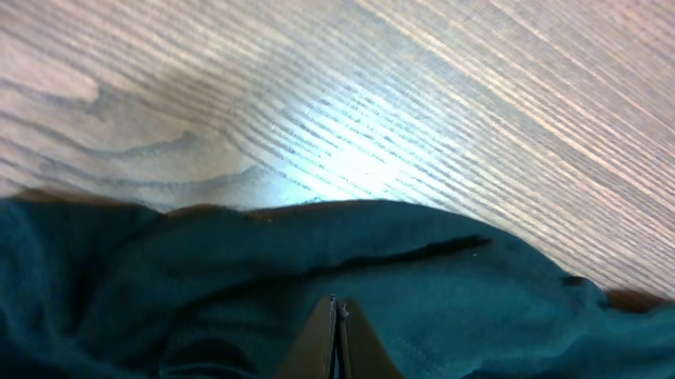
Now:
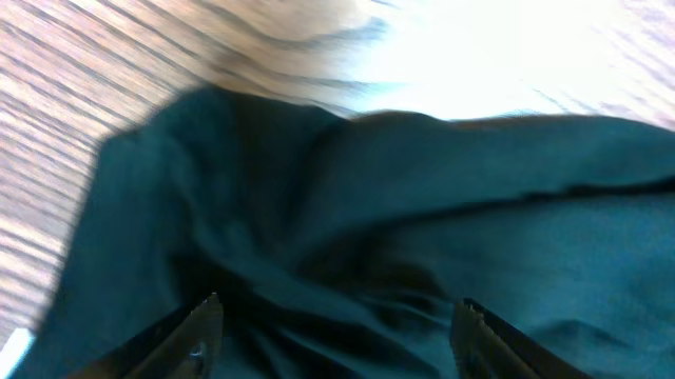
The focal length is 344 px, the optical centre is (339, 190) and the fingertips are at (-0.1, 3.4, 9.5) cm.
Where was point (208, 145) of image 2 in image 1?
[15, 246]
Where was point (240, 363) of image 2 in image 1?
out of view
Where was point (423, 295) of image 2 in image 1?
[225, 366]
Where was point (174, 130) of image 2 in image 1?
out of view
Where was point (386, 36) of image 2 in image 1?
[200, 146]
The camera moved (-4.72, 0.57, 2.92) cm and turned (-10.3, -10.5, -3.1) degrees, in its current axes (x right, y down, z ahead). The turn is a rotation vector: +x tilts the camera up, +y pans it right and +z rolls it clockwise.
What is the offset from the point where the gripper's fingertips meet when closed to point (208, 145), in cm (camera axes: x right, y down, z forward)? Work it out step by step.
Same point in image 1: (15, 246)
Lens distortion: small
Corrected for the turn = (15, 246) rotated by (10.3, 10.5, 3.1) degrees = (119, 167)
Parallax in x = 119 - 208 = -89 px
Pixels from centre = 119 - 339 = -220 px
Depth = (focal length * move right - pixels from centre * move ahead) / parallax = (344 * (-4.72) - (-220) * 2.92) / (-89) = (-1623.68 - (-642.4)) / (-89) = -981.28 / (-89) = 11.0 cm
Right of the camera = (x - centre x) * depth / focal length = (208 - 339) * 11.0 / 344 = -4.2 cm
Down from the camera = (y - centre y) * depth / focal length = (145 - 190) * 11.0 / 344 = -1.4 cm
From the fingertips = (right, down, depth) - fingertips = (-4.2, -1.4, 11.0) - (-0.1, 3.4, 9.5) = (-4.1, -4.8, 1.5) cm
Would the fingertips close on that exact spot? no
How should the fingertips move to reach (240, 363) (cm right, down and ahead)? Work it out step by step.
Same point in image 1: out of view, so can't triangulate
Depth: about 12.2 cm
Right of the camera = (x - centre x) * depth / focal length = (240 - 339) * 12.2 / 344 = -3.5 cm
Down from the camera = (y - centre y) * depth / focal length = (363 - 190) * 12.2 / 344 = 6.1 cm
From the fingertips = (right, down, depth) - fingertips = (-3.5, 6.1, 12.2) - (-0.1, 3.4, 9.5) = (-3.4, 2.7, 2.7) cm
Would the fingertips close on that exact spot? no
